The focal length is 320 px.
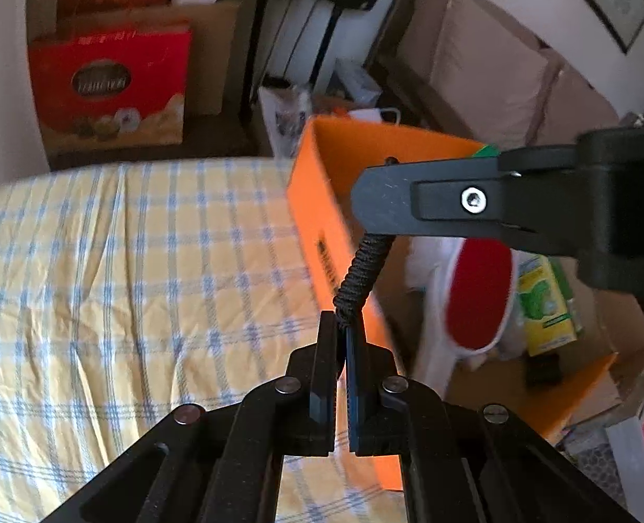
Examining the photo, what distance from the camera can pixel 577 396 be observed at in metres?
0.184

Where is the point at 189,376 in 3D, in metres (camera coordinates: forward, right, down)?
(0.194, -0.089, 0.078)

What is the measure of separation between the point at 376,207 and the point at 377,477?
190mm

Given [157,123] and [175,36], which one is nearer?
[175,36]

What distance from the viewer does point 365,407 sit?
0.078 metres

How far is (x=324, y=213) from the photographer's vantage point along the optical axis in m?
0.237

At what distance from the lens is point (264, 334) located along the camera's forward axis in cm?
22.8

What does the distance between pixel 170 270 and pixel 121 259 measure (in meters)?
0.045

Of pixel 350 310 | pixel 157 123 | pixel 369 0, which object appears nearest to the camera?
pixel 350 310

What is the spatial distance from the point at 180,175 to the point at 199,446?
0.278 metres

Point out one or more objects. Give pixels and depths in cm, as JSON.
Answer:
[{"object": "checked cloth", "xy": [133, 269], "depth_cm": 22.3}, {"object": "wrinkled yellow cloth", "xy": [107, 269], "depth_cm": 21.5}]

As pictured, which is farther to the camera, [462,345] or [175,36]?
[175,36]

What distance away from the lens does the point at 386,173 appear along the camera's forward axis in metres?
0.083

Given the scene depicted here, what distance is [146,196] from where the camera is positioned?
0.262 metres

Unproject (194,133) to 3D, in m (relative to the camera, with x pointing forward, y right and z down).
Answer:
(0.595, -0.267, -0.259)

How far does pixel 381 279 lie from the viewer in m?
0.285

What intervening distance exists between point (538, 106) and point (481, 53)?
0.333m

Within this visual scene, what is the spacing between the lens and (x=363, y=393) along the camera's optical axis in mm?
83
